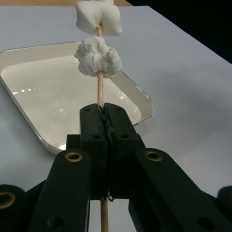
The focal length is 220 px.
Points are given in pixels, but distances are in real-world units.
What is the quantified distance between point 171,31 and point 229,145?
0.314 meters

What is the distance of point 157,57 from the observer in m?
0.403

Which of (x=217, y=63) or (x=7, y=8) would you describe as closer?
(x=7, y=8)

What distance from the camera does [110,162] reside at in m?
0.082

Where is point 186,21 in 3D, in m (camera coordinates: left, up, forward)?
(-0.283, 0.388, 0.945)

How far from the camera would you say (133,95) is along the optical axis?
0.283 metres

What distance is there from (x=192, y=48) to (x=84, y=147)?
475 millimetres

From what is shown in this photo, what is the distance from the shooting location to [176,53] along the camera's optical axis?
1.460 ft

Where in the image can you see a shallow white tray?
(53, 90)

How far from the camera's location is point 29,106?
0.701 feet

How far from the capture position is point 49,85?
246mm

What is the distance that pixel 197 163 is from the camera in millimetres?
260

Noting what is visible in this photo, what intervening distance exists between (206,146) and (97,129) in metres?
0.232

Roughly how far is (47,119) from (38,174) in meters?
0.060

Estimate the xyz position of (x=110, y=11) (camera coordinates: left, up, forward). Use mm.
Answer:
(4, 70, 145)

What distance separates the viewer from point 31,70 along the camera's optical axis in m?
0.250

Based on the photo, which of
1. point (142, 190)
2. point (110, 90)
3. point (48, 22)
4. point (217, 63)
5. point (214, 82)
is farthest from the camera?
point (217, 63)

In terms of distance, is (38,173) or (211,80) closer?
(38,173)

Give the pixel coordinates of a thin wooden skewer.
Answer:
(99, 92)
